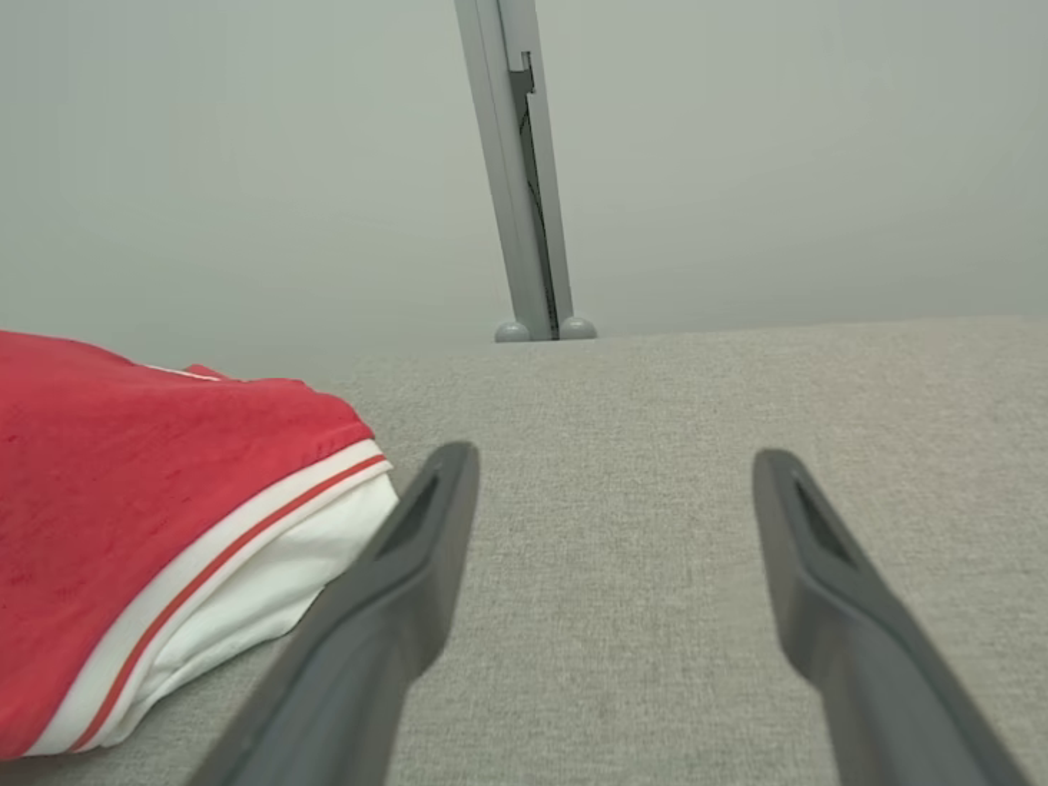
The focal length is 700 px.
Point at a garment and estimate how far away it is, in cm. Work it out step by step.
Location: (120, 523)
Opposite edges: (35, 337), (161, 696)
Apparent span = sqrt((161 - 35)**2 + (696 - 337)**2) = 380 px
True span ~ 13.3 cm
Distance = focal length * true span / apparent span = 700 * 13.3 / 380 = 24.5 cm
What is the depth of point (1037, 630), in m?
0.236
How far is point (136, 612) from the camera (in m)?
0.226
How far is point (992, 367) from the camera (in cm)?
38.4
